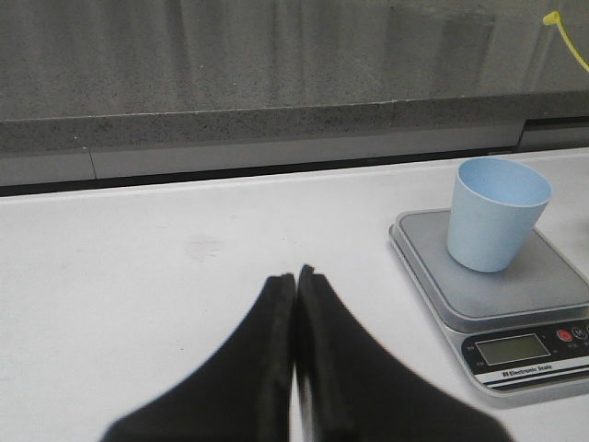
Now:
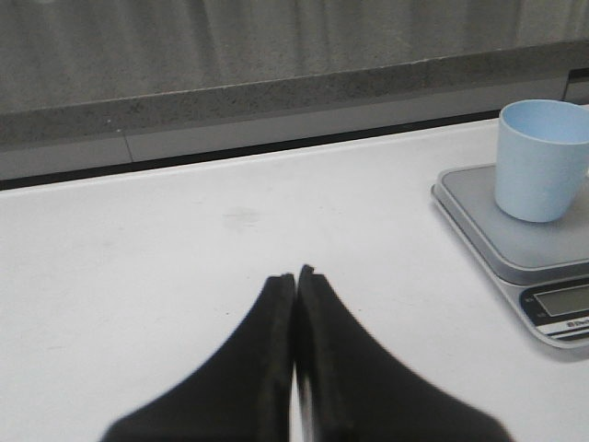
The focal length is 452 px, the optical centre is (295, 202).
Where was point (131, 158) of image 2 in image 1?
[93, 175]
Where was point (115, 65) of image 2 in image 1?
[86, 78]
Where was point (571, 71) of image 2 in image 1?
[526, 120]
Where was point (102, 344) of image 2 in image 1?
[52, 374]
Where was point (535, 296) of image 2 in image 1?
[476, 344]
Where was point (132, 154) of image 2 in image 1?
[95, 171]
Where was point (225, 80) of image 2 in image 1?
[198, 105]
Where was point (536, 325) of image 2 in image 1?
[474, 373]
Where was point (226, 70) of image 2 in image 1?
[199, 94]
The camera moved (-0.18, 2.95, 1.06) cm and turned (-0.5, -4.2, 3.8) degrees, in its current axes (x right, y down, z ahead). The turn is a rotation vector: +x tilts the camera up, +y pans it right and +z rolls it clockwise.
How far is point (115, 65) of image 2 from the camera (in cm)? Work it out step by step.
In image 1: (86, 78)
Lens distortion: small
Without the rotation = (86, 78) rotated by (0.5, 4.2, -3.8) degrees = (117, 90)
Parallax in y = 90 - 65 = 25 px
Pixels from centre = 90 - 202 = -112 px
Depth = (focal length * move down - pixels from centre * move ahead) / parallax = (452 * 2.95 - (-112) * 1.06) / 25 = (1333.4 - (-118.72)) / 25 = 1452.12 / 25 = 58.1 cm
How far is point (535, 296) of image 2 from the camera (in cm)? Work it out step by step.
In image 1: (476, 344)
Lens distortion: small
Without the rotation = (476, 344) rotated by (0.5, 4.2, -3.8) degrees = (524, 331)
Parallax in y = 331 - 296 = 35 px
Pixels from centre = 331 - 202 = 129 px
Depth = (focal length * move down - pixels from centre * move ahead) / parallax = (452 * 2.95 - 129 * 1.06) / 35 = (1333.4 - 136.74) / 35 = 1196.66 / 35 = 34.2 cm
